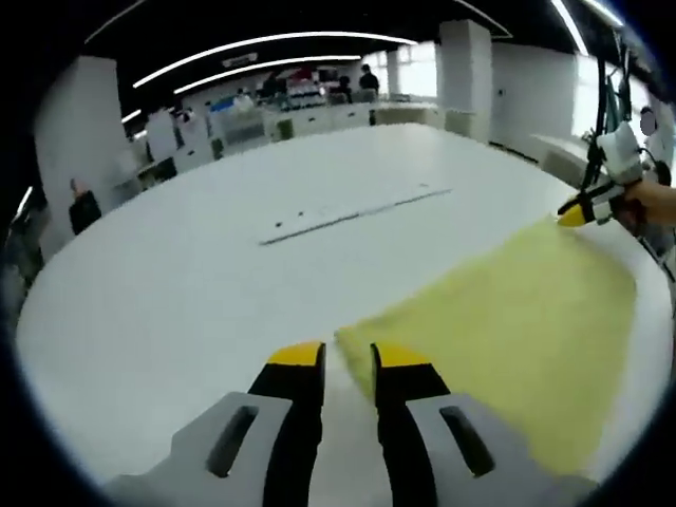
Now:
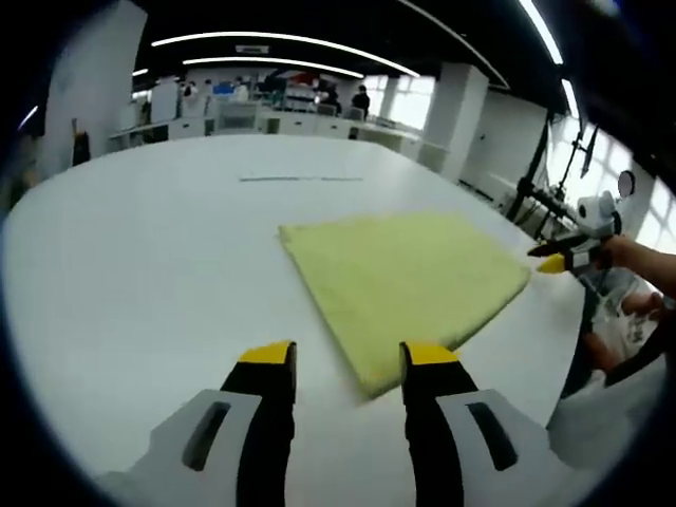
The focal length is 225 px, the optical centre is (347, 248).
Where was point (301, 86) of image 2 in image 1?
[302, 82]
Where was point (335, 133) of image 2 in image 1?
[354, 121]
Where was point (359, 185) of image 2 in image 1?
[451, 203]
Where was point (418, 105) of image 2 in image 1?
[426, 72]
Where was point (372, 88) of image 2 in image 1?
[374, 66]
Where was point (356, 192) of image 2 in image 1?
[458, 223]
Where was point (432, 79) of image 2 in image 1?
[431, 44]
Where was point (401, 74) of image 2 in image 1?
[399, 45]
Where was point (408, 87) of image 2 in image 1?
[409, 57]
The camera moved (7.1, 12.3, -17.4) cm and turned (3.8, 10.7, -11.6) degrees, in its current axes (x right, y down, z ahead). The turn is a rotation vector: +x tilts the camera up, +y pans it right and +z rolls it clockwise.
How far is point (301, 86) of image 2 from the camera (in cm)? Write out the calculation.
Same point in image 1: (302, 82)
Lens distortion: too large to triangulate
Depth by eye ≈ 511.1 cm
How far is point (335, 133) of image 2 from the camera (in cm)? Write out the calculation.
Same point in image 1: (354, 121)
Lens distortion: too large to triangulate
Depth by eye ≈ 228.2 cm
